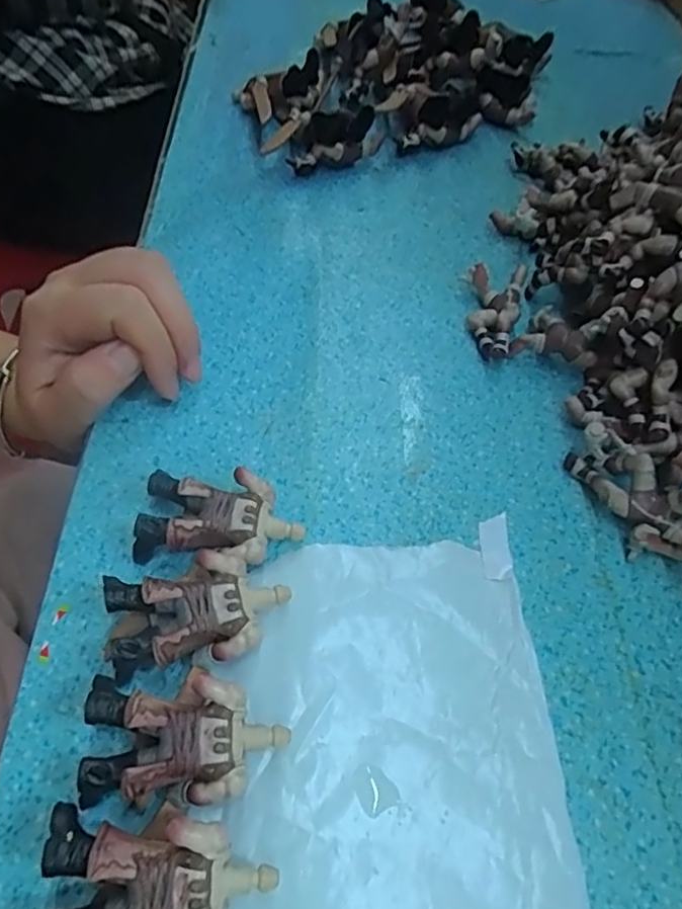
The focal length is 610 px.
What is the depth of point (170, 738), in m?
0.174
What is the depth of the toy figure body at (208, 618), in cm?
21.0
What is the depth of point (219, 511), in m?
0.221
